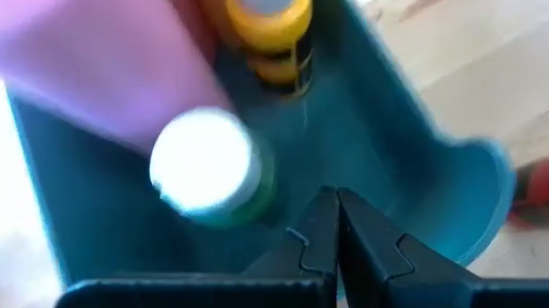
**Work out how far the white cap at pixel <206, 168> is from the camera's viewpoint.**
3.6 inches.

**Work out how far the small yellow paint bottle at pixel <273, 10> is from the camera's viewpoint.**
4.8 inches.

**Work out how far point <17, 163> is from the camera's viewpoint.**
8.4 inches.

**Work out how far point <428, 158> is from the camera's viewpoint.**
5.8 inches.

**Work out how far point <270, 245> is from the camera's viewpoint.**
7.2 inches.

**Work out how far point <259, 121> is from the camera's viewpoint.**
7.9 inches.

